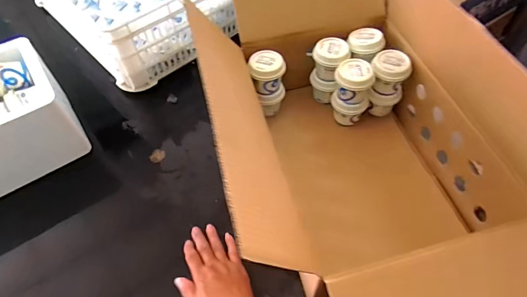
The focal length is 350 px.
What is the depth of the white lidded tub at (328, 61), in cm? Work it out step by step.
Opposite edges: (330, 37), (330, 81)
Real span ≈ 8.9 cm
Span in the image = 81 - 37 = 44 px
Distance = focal length · real span / span in the image = 350 · 8.9 / 44 = 70.8 cm
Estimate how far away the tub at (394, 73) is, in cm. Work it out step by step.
Opposite edges: (391, 49), (391, 94)
Real span ≈ 8.8 cm
Span in the image = 94 - 49 = 45 px
Distance = focal length · real span / span in the image = 350 · 8.8 / 45 = 68.4 cm
